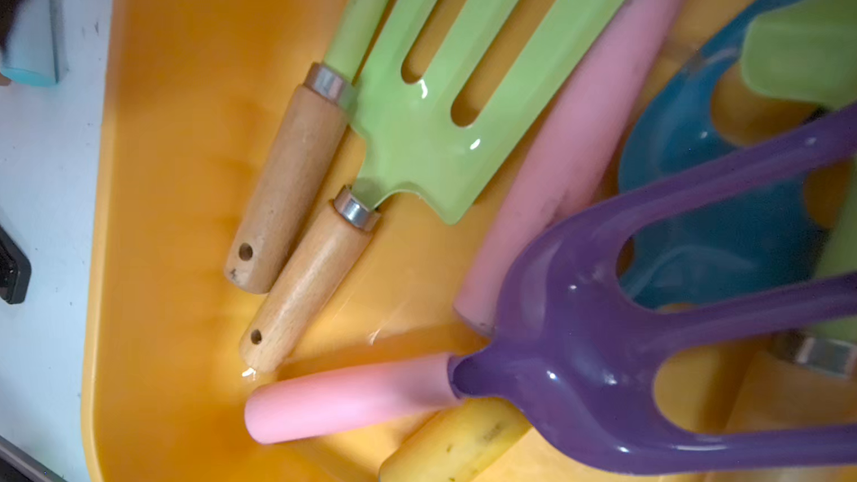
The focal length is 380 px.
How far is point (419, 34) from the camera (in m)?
0.14
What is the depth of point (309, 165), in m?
0.15
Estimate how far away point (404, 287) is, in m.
0.16
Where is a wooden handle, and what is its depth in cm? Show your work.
Location: (314, 122)
Edge pixels: (244, 289), (325, 98)
Span in pixels = √((325 − 244)² + (289 − 98)²) = 207 px
Physical span ≈ 8.0 cm
Depth = focal length × physical span / span in pixels = 380 × 8.0 / 207 = 14.7 cm
